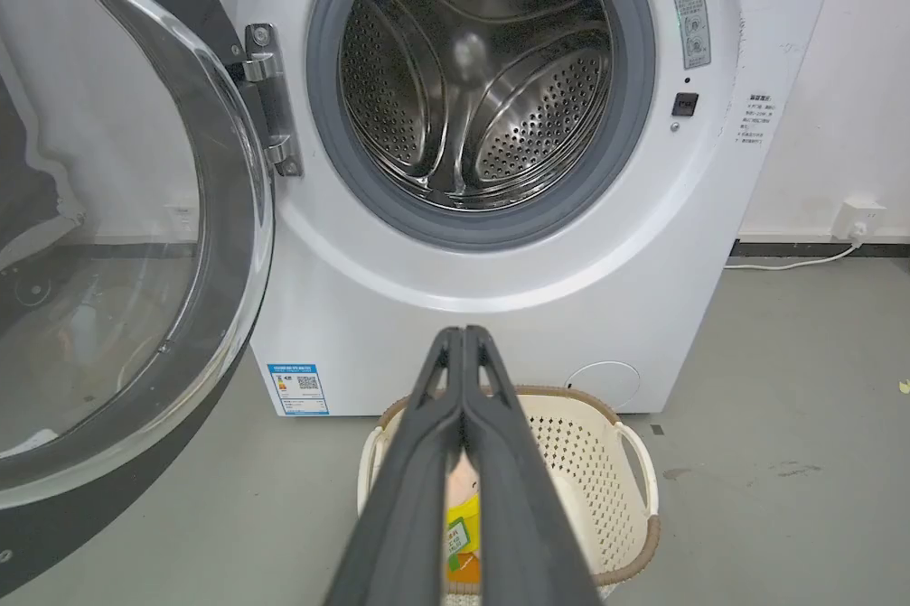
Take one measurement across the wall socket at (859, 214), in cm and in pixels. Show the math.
Actual size ≈ 10.5 cm
Opposite edges: (847, 240), (867, 200)
Size in the image = sqrt((867 - 847)^2 + (240 - 200)^2) = 45 px
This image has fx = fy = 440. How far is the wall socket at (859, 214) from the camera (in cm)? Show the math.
Depth = focal length * actual size / size in the image = 440 * 10.5 / 45 = 102.7 cm
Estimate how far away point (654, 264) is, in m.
0.525
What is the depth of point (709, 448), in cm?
68.2
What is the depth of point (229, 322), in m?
0.322
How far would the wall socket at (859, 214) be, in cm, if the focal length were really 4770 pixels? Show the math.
Depth = focal length * actual size / size in the image = 4770 * 10.5 / 45 = 1113.0 cm
